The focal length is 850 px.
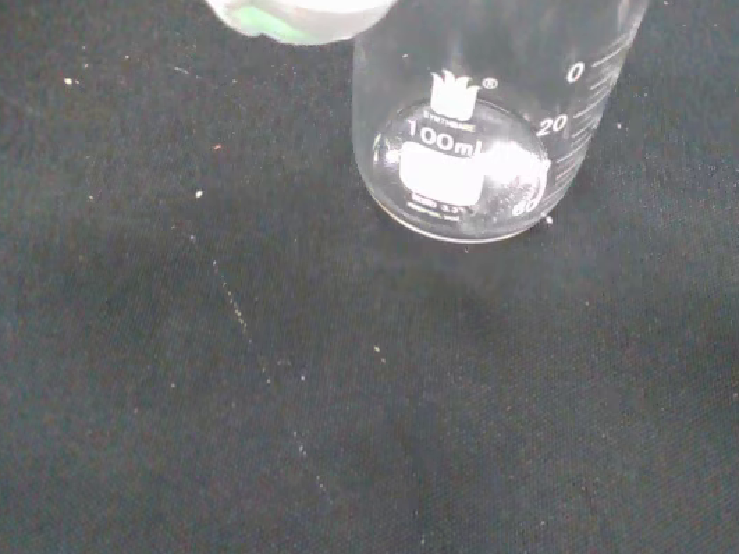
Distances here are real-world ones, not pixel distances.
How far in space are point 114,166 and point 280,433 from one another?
0.072 meters

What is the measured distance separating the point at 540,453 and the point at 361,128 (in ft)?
0.239

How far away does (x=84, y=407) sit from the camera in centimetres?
15.7

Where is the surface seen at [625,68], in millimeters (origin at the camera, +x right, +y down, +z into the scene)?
(63, -51, 210)

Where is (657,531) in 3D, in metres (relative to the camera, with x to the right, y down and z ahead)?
(0.051, 0.045, 0.152)

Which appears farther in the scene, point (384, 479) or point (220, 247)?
point (220, 247)

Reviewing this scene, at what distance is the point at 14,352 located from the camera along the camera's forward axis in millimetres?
162

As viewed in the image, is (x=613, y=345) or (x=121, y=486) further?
(x=613, y=345)

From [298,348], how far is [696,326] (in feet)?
0.266

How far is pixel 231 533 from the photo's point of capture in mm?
147

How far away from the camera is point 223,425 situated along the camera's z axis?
157 mm

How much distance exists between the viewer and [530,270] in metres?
0.178

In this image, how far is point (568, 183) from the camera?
0.573 ft

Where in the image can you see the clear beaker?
[485,109]

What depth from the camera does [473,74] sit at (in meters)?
0.140

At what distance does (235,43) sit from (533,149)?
0.088m

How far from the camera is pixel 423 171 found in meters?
0.164

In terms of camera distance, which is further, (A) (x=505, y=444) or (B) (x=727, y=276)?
(B) (x=727, y=276)
